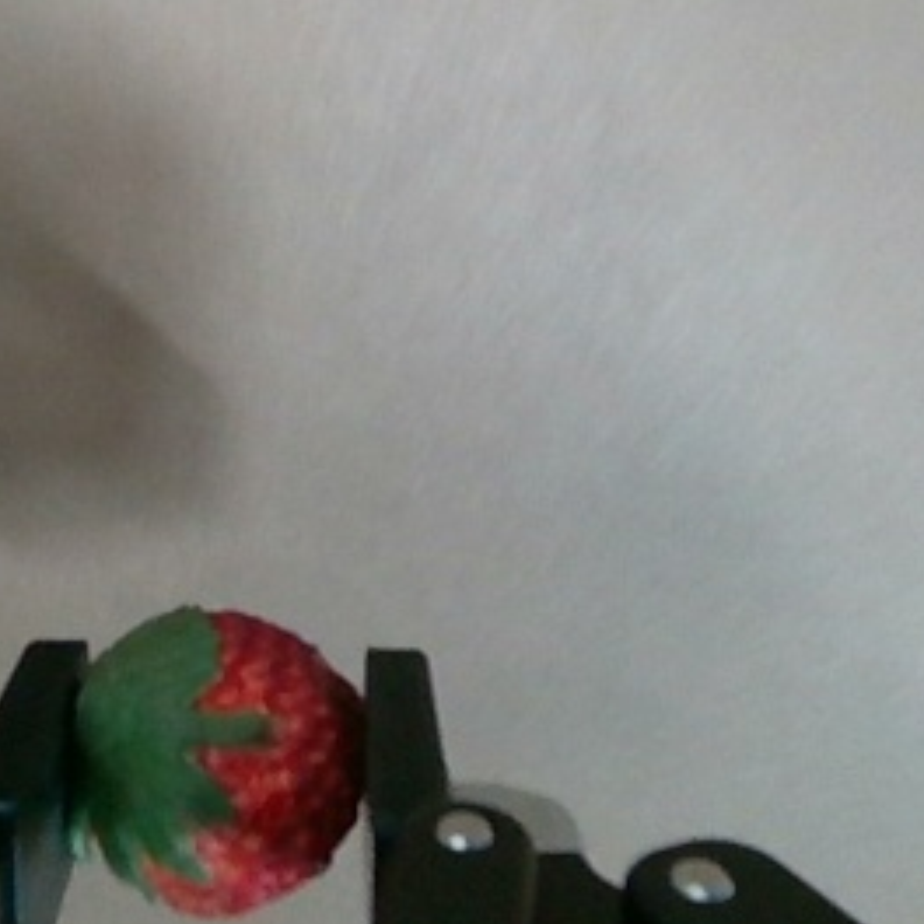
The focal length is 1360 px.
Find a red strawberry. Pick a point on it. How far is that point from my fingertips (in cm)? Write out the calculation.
Where the fingertips would meet: at (223, 776), depth ≈ 16.4 cm
Red strawberry: at (215, 799), depth ≈ 13.1 cm
Forward = object depth - fingertip depth = 13.1 - 16.4 = -3.3 cm
Right of the fingertips ≈ 0.1 cm
Down from the fingertips ≈ -1.0 cm
Straight-line distance = sqrt(forward^2 + right^2 + down^2) = sqrt((-3.3)^2 + 0.1^2 + (-1.0)^2) = 3.4 cm
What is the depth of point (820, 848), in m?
0.243
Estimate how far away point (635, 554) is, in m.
0.211
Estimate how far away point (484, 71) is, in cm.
17.8
